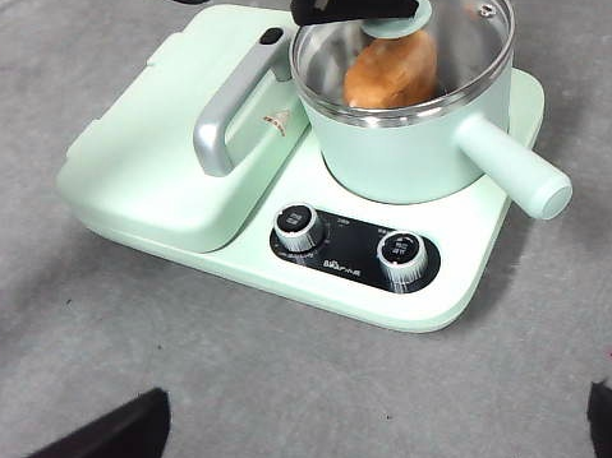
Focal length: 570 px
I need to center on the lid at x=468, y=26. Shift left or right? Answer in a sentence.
I'm going with right.
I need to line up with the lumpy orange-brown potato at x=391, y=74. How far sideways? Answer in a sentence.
That's 9 mm right.
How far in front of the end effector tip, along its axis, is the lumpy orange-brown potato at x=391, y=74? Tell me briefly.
314 mm.
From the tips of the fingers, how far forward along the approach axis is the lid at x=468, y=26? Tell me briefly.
Something like 343 mm.
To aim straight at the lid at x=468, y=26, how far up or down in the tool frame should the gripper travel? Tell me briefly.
Just 84 mm up.
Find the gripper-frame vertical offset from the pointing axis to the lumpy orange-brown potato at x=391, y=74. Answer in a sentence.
Go 52 mm up.
